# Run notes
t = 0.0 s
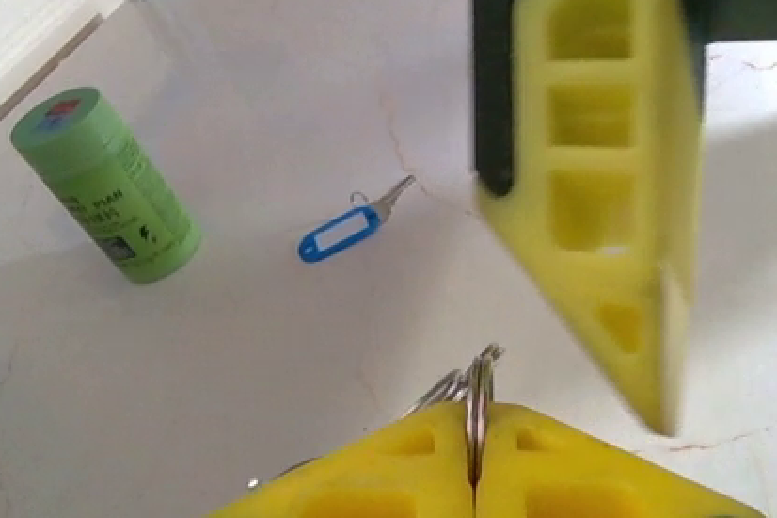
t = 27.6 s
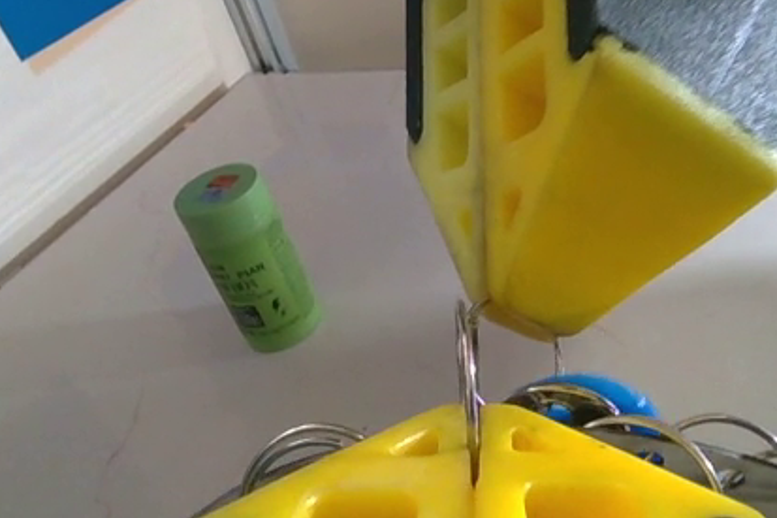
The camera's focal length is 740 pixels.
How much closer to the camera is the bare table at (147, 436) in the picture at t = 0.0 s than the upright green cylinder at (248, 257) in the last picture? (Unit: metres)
0.064 meters
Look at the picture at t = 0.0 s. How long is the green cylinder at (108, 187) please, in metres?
about 0.115 meters
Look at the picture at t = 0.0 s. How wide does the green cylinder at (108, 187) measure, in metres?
about 0.049 meters
